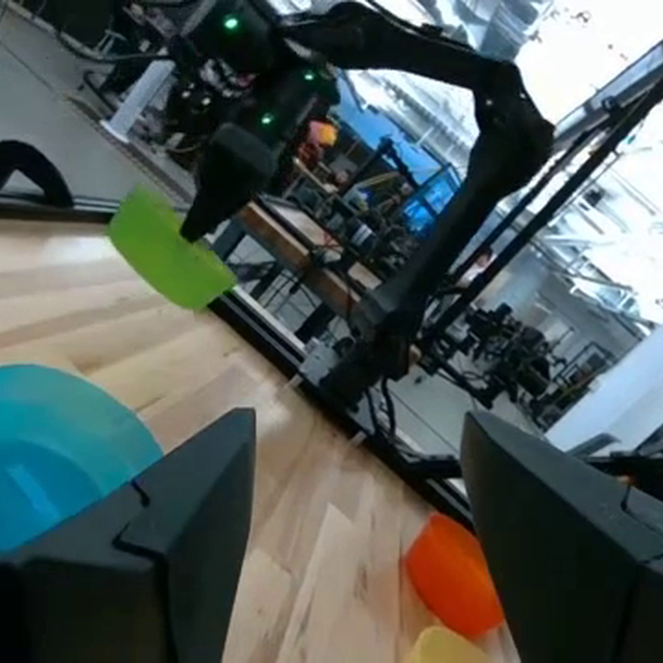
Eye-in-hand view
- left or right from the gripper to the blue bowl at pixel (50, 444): left
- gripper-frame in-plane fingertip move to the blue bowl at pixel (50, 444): left by 5 in, down by 4 in
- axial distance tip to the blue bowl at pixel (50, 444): 6 in
